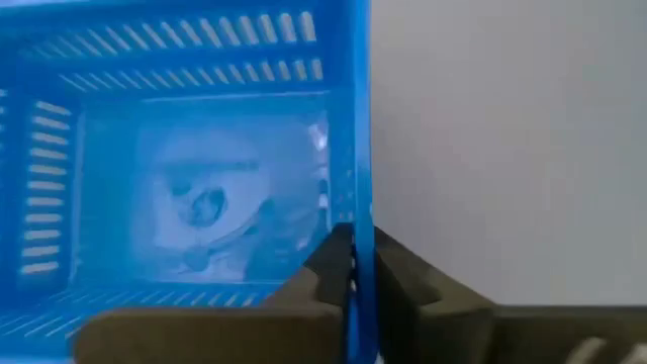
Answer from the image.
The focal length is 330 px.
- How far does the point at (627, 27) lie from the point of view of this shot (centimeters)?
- 13.7cm
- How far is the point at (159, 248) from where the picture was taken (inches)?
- 6.2in
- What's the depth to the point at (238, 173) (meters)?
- 0.154m
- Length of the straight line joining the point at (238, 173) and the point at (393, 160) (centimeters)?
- 7.2cm
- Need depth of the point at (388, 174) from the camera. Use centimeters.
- 14.4cm
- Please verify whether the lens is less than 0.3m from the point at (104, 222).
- yep
